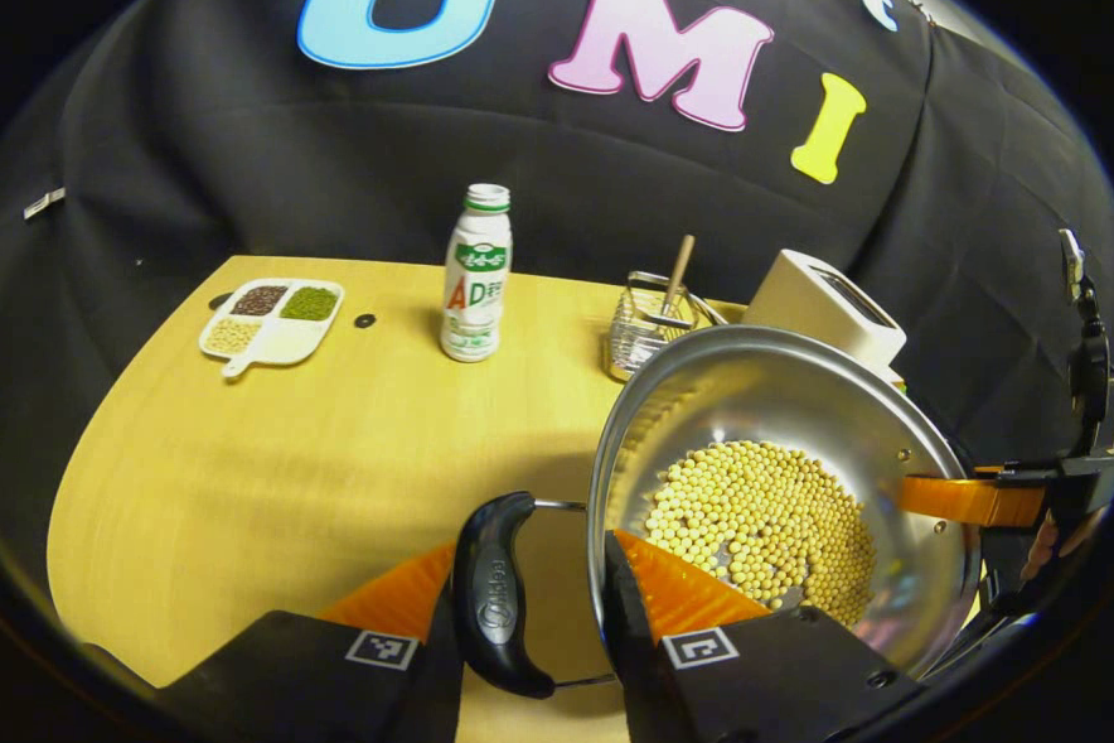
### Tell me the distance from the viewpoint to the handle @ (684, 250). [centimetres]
44.9 centimetres

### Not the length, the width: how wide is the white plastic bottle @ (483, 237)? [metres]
0.060 metres

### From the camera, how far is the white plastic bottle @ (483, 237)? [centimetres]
34.3 centimetres

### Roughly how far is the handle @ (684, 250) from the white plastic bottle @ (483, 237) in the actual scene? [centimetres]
25.1 centimetres

